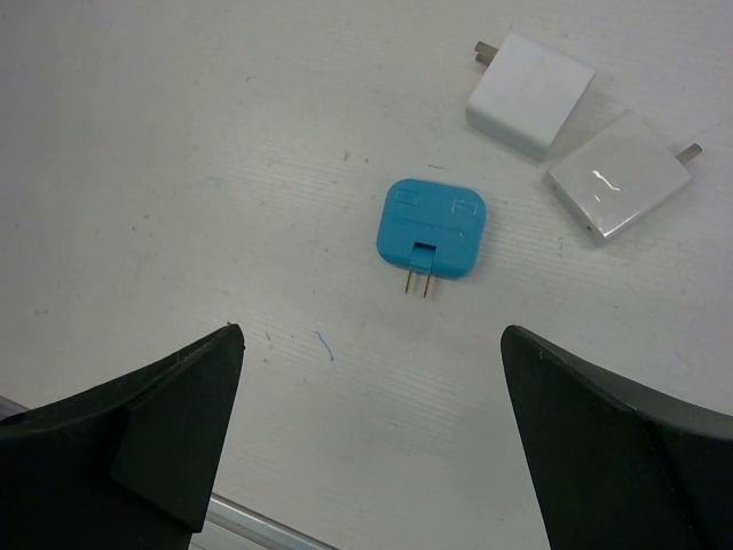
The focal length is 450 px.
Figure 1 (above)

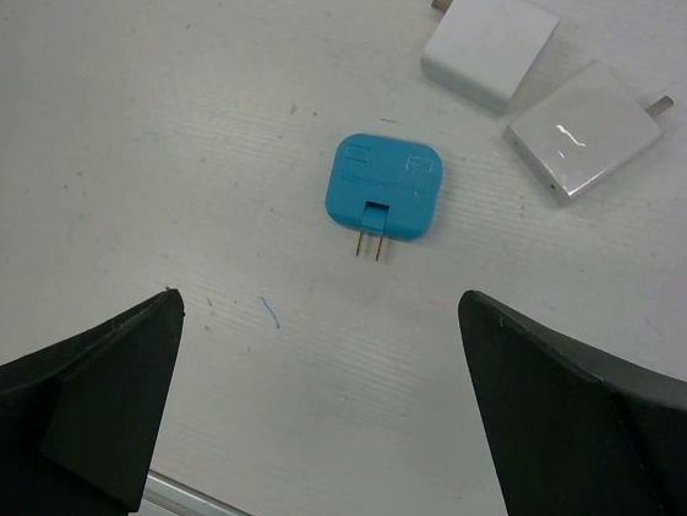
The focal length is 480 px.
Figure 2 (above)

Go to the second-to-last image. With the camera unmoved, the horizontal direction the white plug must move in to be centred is left.
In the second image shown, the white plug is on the right.
